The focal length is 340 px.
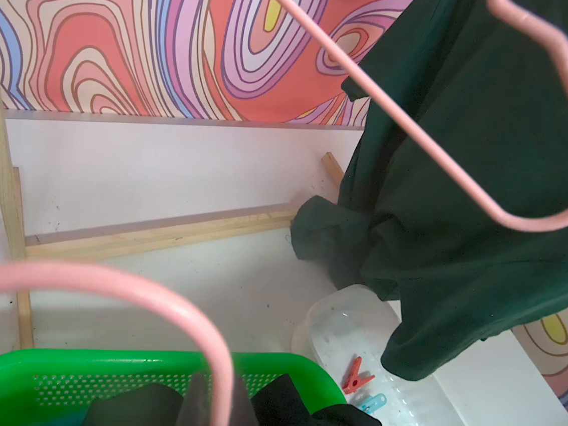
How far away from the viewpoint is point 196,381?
0.087 m

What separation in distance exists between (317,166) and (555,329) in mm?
515

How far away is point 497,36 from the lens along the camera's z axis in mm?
443

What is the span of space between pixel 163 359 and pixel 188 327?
0.886 feet

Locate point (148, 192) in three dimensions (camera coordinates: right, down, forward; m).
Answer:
(-0.215, -0.030, 0.500)

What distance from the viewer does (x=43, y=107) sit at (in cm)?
48.8

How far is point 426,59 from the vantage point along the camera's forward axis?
0.543 metres

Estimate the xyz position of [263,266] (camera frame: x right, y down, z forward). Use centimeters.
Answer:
(-3.7, 7.9, 54.0)

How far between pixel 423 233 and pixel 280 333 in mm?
226

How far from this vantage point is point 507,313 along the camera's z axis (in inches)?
14.04

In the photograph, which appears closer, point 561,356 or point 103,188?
point 103,188

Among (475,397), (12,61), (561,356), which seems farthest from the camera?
(561,356)

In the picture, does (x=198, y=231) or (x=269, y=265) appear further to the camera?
(x=269, y=265)

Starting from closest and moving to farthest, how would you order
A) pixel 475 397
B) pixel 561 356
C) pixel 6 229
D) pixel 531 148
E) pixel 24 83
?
pixel 6 229 < pixel 531 148 < pixel 24 83 < pixel 475 397 < pixel 561 356

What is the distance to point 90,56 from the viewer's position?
1.547 ft

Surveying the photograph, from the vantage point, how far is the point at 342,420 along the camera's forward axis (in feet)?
1.145

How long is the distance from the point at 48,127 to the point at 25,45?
0.374 feet

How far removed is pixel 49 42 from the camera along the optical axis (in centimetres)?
42.5

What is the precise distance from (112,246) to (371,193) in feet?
1.411

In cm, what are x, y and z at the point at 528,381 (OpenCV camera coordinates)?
(40.6, 27.1, 69.7)

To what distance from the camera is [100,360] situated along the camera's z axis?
0.269 meters

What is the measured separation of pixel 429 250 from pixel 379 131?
0.681 feet

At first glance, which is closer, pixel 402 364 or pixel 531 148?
pixel 531 148
